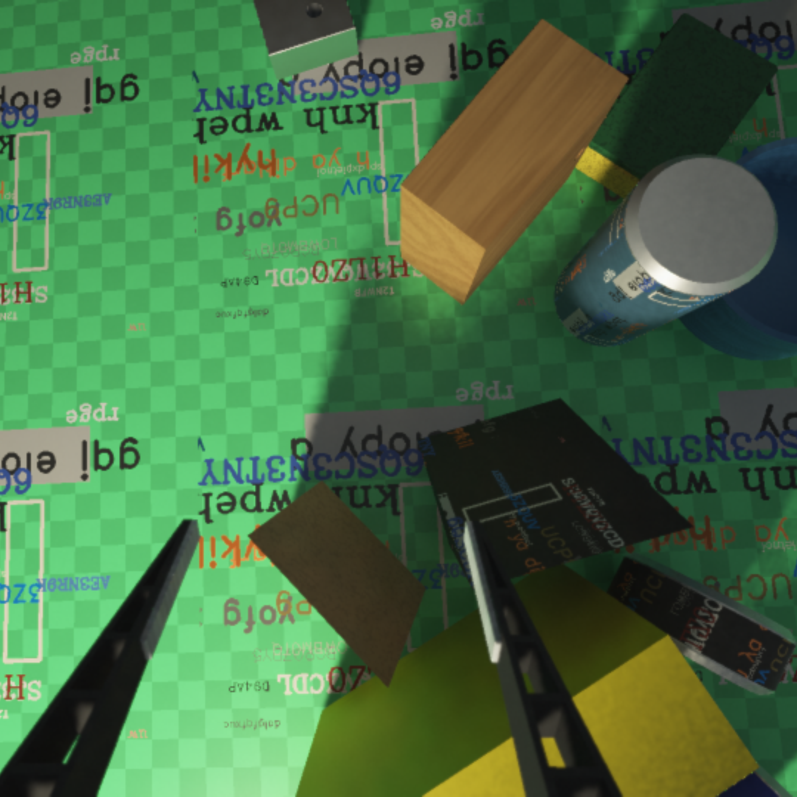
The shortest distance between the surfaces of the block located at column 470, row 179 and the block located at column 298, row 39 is 0.121 m.
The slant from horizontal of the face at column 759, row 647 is 11°.
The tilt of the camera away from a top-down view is 6°.
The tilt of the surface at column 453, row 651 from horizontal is 90°.
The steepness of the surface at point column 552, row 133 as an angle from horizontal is 0°.
